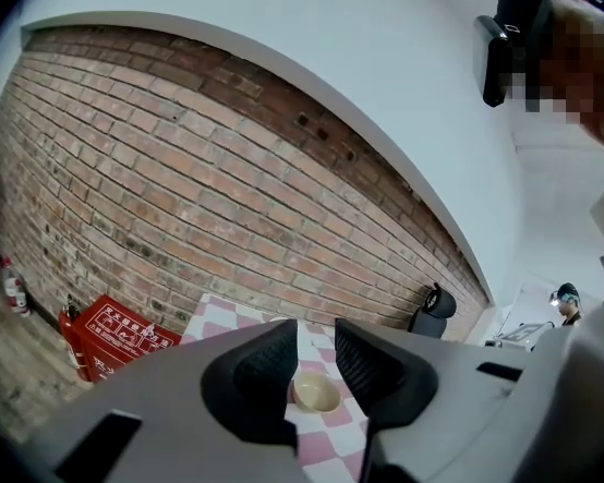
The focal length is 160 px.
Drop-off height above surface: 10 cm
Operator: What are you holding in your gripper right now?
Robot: Nothing, it's empty.
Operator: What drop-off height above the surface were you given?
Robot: The drop-off height I was given is 10 cm above the surface.
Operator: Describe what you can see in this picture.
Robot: My open black gripper jaws point toward a pink and white checkered surface with a beige bowl on it, with a red box bearing white writing to the left and a brick wall behind.
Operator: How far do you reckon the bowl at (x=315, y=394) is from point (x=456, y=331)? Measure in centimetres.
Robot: roughly 210.1 centimetres
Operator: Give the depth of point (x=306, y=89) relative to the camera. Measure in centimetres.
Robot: roughly 38.1 centimetres
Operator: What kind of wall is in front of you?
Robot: A brick wall.
